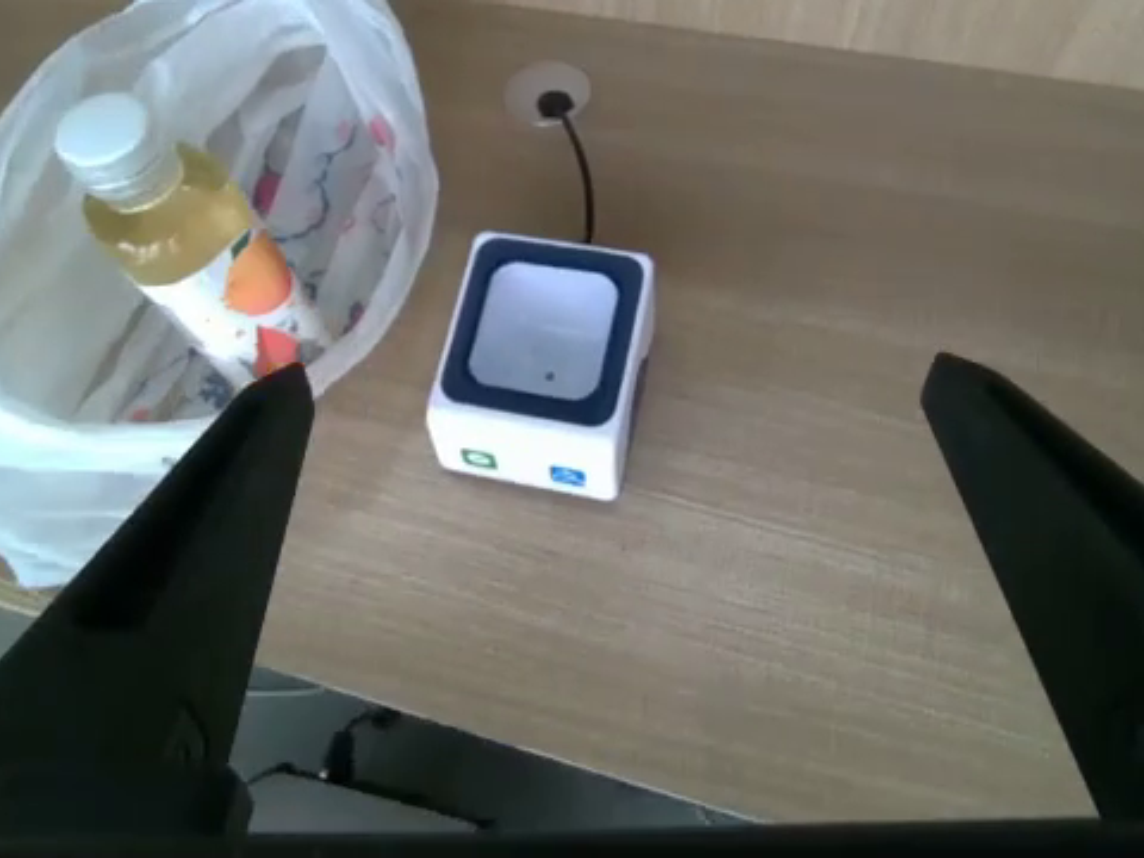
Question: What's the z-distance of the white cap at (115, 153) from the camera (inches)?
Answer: approx. 11.1 inches

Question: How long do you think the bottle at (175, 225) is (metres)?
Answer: approx. 0.151 metres

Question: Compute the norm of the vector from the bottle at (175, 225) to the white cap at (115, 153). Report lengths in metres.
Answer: approx. 0.034 metres

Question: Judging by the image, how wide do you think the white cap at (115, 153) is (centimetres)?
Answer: approx. 3.4 centimetres

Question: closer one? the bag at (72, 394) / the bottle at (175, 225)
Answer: the bottle

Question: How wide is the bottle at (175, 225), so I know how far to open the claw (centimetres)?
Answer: approx. 5.7 centimetres

